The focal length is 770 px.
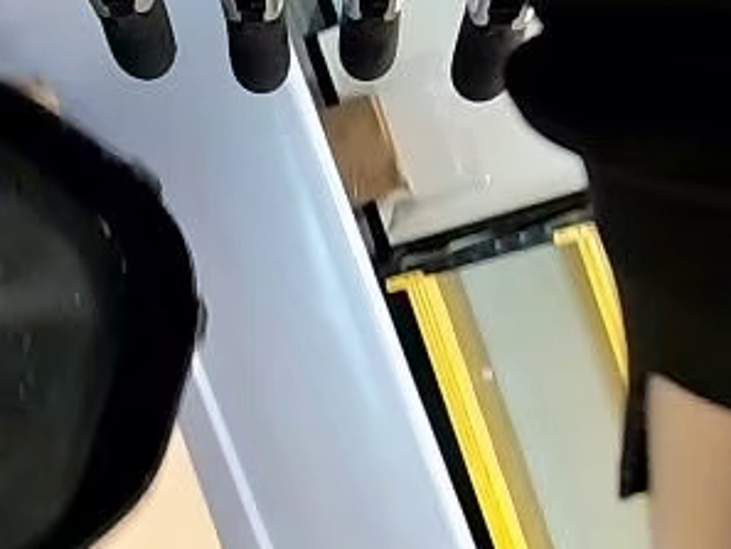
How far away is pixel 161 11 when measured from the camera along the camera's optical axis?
0.458 ft

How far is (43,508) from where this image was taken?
5.66 inches

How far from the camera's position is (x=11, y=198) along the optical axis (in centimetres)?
15.2

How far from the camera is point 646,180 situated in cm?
5.9

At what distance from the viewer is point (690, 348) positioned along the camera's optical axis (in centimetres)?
6.4

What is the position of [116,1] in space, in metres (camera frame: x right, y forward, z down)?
(-0.043, 0.128, -0.047)

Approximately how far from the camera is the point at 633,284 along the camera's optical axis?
6.6 cm

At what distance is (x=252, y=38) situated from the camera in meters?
0.148

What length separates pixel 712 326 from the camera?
0.202 feet

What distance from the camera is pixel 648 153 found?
58 millimetres
